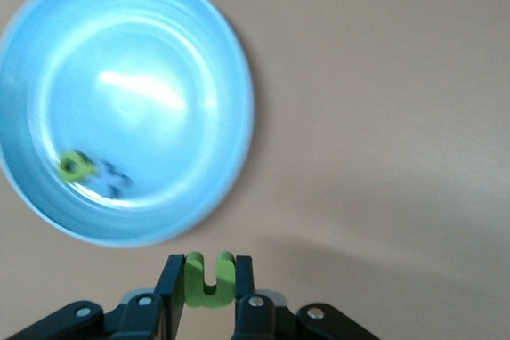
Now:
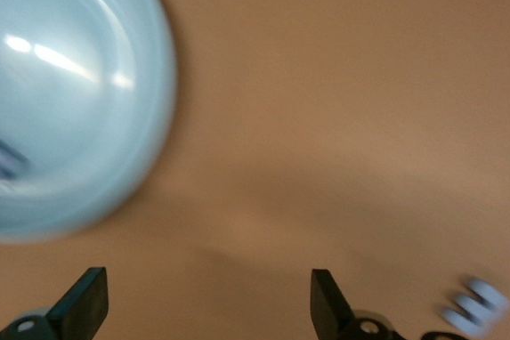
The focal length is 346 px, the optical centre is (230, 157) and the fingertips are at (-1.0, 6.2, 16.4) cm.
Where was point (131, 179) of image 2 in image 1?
[219, 198]
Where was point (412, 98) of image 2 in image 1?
[485, 118]
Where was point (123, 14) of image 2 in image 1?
[207, 54]
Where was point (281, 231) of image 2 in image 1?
[355, 240]
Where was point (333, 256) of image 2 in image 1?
[408, 264]
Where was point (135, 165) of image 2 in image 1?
[222, 186]
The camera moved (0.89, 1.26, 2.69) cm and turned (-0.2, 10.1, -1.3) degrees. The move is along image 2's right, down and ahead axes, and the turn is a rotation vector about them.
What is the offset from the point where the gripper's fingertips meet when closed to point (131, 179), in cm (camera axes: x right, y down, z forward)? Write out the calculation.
Same point in image 1: (219, 198)
Lens distortion: small
Corrected for the turn = (219, 198) rotated by (0.2, -10.1, 1.3) degrees = (156, 197)
Disparity in x = 156 - 131 = 25 px
Pixels from centre = 156 - 230 = -74 px
Depth = (focal length · move right - pixels from centre · move ahead) / disparity = (346 · 0.89 - (-74) · 2.69) / 25 = (307.94 - (-199.06)) / 25 = 507 / 25 = 20.3 cm
Right of the camera = (x - centre x) · depth / focal length = (131 - 230) · 20.3 / 346 = -5.8 cm
Down from the camera = (y - centre y) · depth / focal length = (179 - 157) · 20.3 / 346 = 1.3 cm
From the fingertips = (right, down, depth) - fingertips = (-5.8, 1.3, 20.3) - (-1.0, 6.2, 16.4) = (-4.8, -4.9, 3.9) cm
Would the fingertips close on that exact spot? no
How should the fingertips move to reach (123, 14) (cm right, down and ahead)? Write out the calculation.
Same point in image 1: (207, 54)
Lens distortion: small
Corrected for the turn = (207, 54) rotated by (0.2, -10.1, 1.3) degrees = (147, 49)
Disparity in y = 49 - 14 = 35 px
Pixels from centre = 49 - 157 = -108 px
Depth = (focal length · move down - pixels from centre · move ahead) / disparity = (346 · 1.26 - (-108) · 2.69) / 35 = (435.96 - (-290.52)) / 35 = 726.48 / 35 = 20.8 cm
Right of the camera = (x - centre x) · depth / focal length = (123 - 230) · 20.8 / 346 = -6.4 cm
Down from the camera = (y - centre y) · depth / focal length = (14 - 157) · 20.8 / 346 = -8.6 cm
From the fingertips = (right, down, depth) - fingertips = (-6.4, -8.6, 20.8) - (-1.0, 6.2, 16.4) = (-5.4, -14.8, 4.4) cm
Would the fingertips close on that exact spot? no
